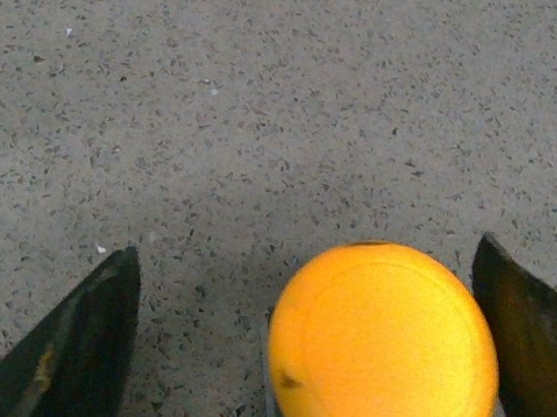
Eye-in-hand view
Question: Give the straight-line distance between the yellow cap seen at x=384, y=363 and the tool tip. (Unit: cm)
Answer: About 2.8 cm.

